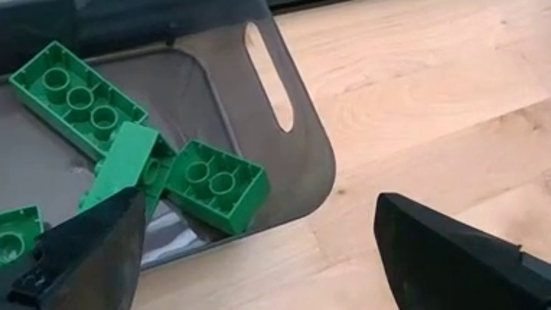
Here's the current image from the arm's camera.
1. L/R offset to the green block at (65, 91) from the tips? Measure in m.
Left by 0.090 m
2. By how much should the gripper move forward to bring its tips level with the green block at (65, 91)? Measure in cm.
About 13.5 cm
